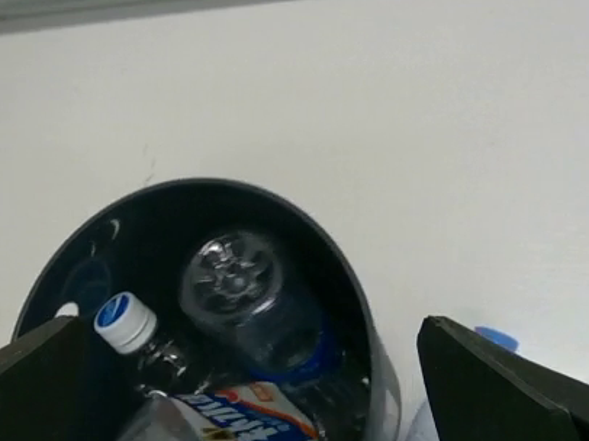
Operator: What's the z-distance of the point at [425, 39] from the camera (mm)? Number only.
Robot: 580
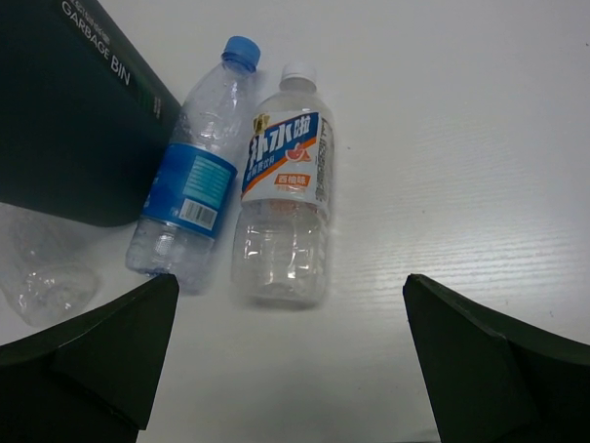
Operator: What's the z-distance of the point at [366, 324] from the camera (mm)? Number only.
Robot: 299
